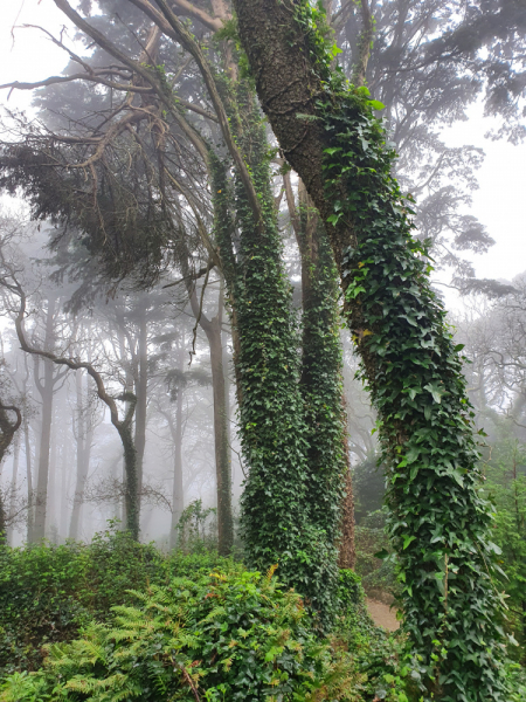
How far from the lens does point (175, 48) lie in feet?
39.5

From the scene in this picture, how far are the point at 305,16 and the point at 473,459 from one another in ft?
14.7

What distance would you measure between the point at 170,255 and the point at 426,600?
6.86 meters

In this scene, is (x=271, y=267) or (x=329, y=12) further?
(x=329, y=12)

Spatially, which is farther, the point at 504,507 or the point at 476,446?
the point at 504,507

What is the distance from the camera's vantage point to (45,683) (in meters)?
2.65

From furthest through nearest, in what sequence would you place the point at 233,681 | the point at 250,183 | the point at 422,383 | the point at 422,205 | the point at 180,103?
the point at 422,205 > the point at 180,103 > the point at 250,183 > the point at 422,383 > the point at 233,681

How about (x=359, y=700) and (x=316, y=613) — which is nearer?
(x=359, y=700)

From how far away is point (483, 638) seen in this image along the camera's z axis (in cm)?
287

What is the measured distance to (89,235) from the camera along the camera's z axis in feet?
29.3

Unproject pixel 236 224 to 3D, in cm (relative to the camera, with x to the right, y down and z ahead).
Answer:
(-51, -248, 792)

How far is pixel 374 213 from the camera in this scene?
12.2 ft

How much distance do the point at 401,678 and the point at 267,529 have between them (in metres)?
3.33

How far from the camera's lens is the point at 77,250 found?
1443 centimetres

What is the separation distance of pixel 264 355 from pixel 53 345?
1928 centimetres

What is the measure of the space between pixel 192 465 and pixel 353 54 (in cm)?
3869

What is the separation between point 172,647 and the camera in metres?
2.64

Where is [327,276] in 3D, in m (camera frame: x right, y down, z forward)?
(1.27, -1.45, 7.94)

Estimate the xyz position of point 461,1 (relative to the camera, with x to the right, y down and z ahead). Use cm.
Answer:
(546, -961, 1117)

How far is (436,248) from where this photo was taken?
17750 mm

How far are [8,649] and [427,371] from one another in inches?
249

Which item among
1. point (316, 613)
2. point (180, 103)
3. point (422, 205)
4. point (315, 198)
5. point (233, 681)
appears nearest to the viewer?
point (233, 681)

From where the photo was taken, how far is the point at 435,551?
9.88ft
